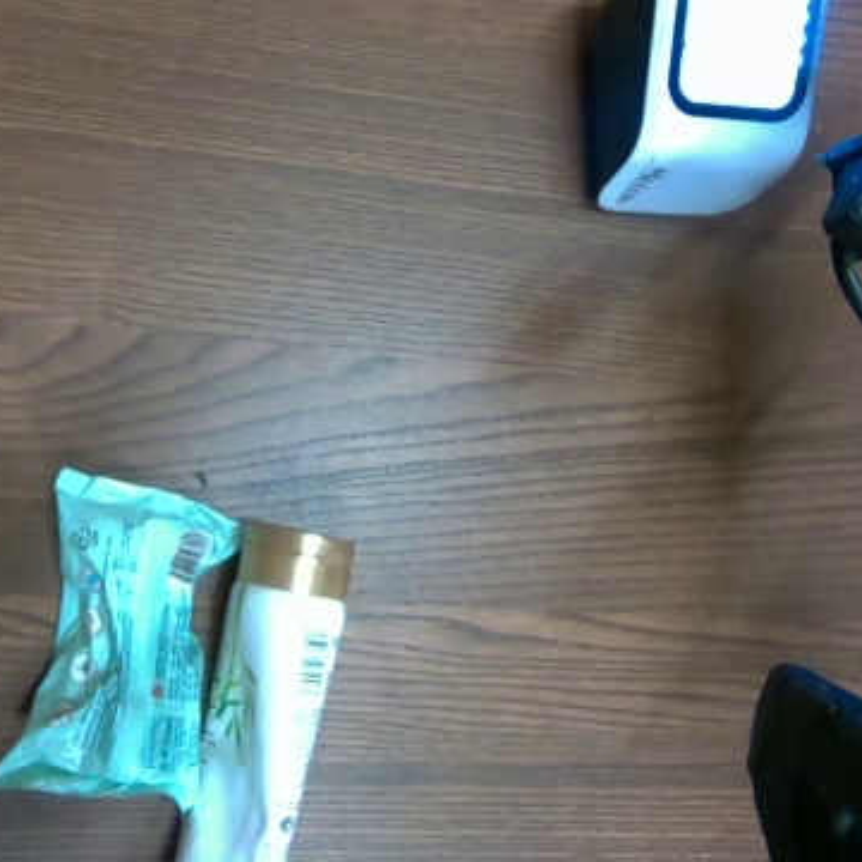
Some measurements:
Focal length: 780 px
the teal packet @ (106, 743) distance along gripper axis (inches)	5.8
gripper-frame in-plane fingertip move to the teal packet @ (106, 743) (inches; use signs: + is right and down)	[-3.5, 6.7]
